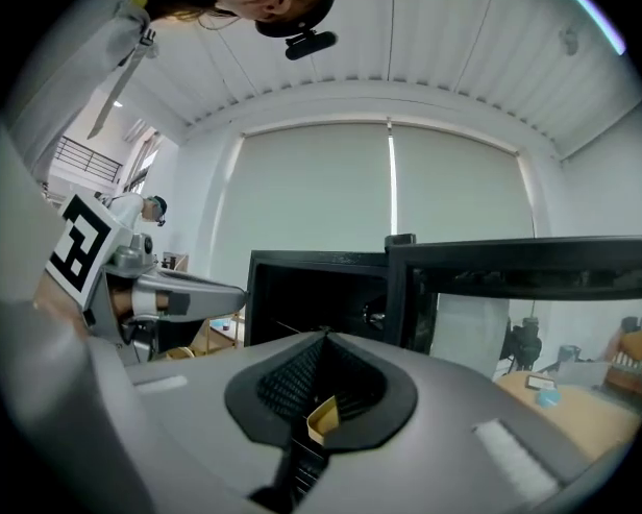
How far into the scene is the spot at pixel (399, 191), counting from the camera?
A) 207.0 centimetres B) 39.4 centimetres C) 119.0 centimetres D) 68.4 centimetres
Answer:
C)
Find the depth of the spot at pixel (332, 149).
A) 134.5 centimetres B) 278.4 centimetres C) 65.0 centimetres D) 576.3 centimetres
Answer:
A)
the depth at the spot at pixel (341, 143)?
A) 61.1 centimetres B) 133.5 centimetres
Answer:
B)
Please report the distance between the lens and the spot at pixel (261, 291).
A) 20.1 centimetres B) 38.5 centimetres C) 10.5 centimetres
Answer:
B)
